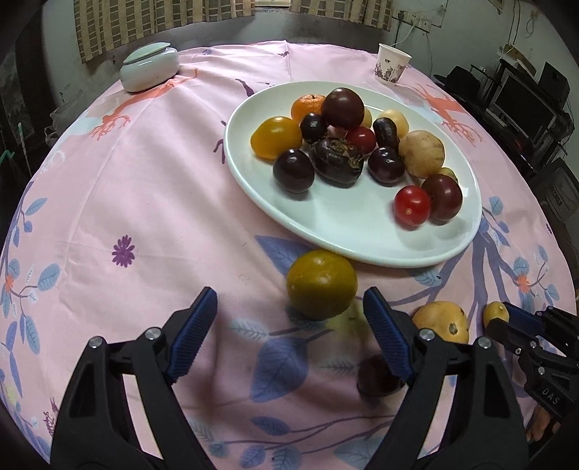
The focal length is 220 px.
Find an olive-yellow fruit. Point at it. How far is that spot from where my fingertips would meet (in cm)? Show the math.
Where the fingertips would meet: at (289, 287), depth ≈ 13.1 cm
Olive-yellow fruit: at (321, 283), depth ≈ 10.9 cm
Forward = object depth - fingertip depth = 10.9 - 13.1 = -2.2 cm
Right of the fingertips ≈ 1.6 cm
Down from the fingertips ≈ -0.8 cm
Distance = √(forward² + right² + down²) = √((-2.2)² + 1.6² + (-0.8)²) = 2.8 cm
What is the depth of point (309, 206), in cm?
16.6
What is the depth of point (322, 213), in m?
0.164
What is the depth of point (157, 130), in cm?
22.5
